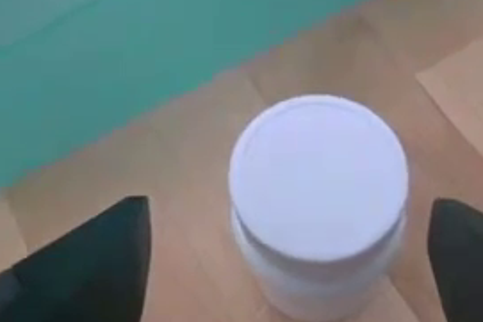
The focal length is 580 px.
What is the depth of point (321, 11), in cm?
20.4
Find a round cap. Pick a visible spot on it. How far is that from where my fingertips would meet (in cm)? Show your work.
Where the fingertips would meet: pixel (296, 237), depth: about 10.9 cm
Round cap: pixel (318, 169), depth: about 11.2 cm
Forward = object depth - fingertip depth = 11.2 - 10.9 = 0.3 cm
Right of the fingertips: about 0.4 cm
Down from the fingertips: about -1.2 cm
Total distance = sqrt(forward^2 + right^2 + down^2) = sqrt(0.3^2 + 0.4^2 + (-1.2)^2) = 1.3 cm
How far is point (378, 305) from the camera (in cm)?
16.6
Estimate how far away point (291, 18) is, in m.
0.197
